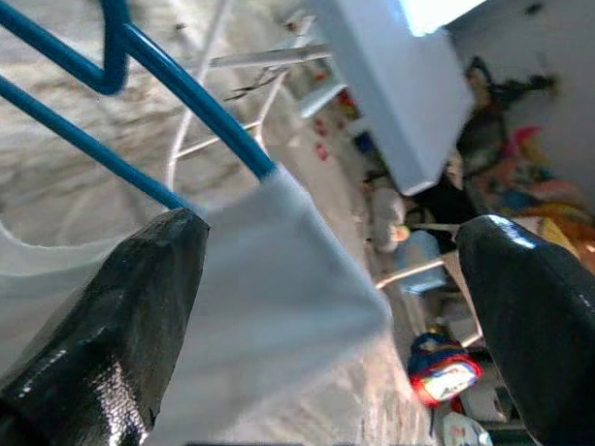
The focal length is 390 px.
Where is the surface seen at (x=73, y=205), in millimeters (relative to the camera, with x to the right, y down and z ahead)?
(-510, -41, 906)

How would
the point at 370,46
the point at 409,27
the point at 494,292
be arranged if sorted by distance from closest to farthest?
the point at 494,292, the point at 370,46, the point at 409,27

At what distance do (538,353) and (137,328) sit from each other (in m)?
0.068

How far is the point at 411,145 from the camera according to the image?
54.2cm

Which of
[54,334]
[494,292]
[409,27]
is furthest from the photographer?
[409,27]

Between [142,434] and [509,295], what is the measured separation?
0.073 meters

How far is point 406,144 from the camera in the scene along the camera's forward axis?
0.544 m

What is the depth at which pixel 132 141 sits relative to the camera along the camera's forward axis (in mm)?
1075

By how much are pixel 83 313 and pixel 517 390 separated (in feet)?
0.255

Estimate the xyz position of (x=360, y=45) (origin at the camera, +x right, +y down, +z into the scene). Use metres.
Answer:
(0.082, -0.232, 0.514)

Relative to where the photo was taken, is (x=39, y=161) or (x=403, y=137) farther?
(x=39, y=161)

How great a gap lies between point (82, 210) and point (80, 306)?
0.973 meters

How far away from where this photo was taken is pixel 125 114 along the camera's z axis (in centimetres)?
108.2

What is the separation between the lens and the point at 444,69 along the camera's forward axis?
85.6 centimetres

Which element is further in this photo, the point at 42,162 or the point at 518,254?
the point at 42,162

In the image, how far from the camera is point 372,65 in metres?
0.520

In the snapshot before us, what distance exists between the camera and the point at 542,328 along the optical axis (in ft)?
0.225

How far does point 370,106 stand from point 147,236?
506mm

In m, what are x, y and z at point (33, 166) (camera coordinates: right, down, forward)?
(-0.579, -0.125, 0.874)

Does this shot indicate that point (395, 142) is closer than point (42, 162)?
Yes

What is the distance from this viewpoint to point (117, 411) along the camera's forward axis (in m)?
0.062

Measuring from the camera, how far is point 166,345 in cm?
7.7
